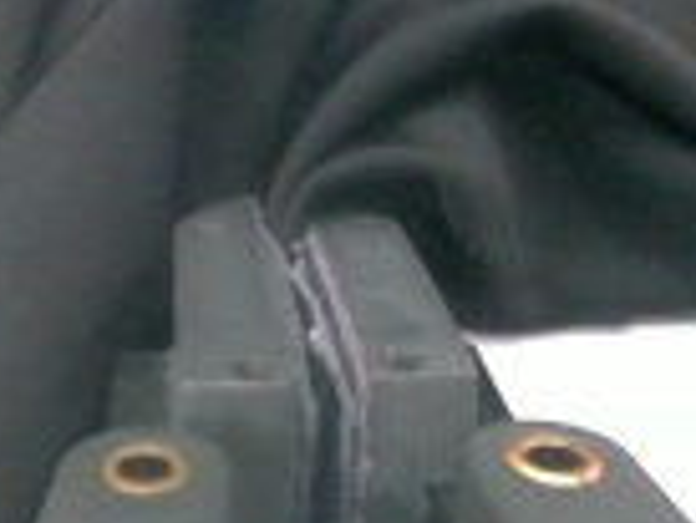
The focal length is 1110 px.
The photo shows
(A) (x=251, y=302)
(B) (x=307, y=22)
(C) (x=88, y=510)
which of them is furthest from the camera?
(B) (x=307, y=22)

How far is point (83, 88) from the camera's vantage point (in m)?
0.113

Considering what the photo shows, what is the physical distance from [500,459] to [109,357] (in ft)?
0.140

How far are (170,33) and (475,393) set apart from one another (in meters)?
0.059

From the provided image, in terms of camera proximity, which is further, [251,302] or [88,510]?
[251,302]

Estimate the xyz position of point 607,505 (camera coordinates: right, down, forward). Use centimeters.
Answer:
(1.5, 1.4, 6.8)

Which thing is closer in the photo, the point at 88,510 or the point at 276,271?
the point at 88,510

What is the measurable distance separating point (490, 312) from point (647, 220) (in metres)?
0.016

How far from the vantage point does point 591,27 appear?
10.3 cm

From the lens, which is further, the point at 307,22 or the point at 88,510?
the point at 307,22

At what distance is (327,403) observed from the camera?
82 mm

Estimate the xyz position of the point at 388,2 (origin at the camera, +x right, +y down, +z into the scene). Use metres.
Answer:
(0.004, -0.027, 0.117)

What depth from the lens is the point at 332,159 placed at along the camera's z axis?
10.4 centimetres

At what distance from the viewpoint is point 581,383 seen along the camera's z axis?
9.7cm

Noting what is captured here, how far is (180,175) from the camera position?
0.112m

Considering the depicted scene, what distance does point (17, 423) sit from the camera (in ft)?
0.313

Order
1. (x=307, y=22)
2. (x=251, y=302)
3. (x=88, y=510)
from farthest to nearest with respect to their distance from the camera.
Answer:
1. (x=307, y=22)
2. (x=251, y=302)
3. (x=88, y=510)

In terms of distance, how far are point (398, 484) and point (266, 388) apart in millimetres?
11

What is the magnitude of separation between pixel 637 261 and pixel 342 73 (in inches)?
1.32

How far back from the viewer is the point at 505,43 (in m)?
0.107

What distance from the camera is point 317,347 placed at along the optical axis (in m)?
0.085

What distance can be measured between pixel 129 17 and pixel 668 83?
0.055 metres

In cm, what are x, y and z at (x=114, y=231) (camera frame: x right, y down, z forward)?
(-2.3, -0.3, 10.6)
